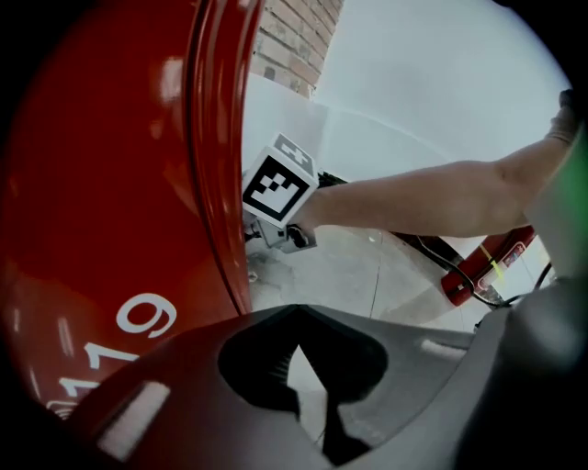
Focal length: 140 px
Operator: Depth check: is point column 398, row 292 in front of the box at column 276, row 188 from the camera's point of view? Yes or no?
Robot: no
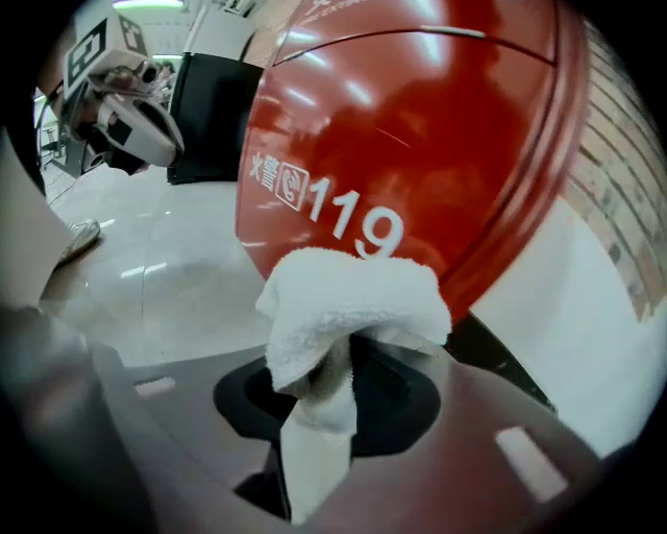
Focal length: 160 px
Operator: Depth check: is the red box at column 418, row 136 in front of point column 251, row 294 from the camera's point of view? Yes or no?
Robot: yes
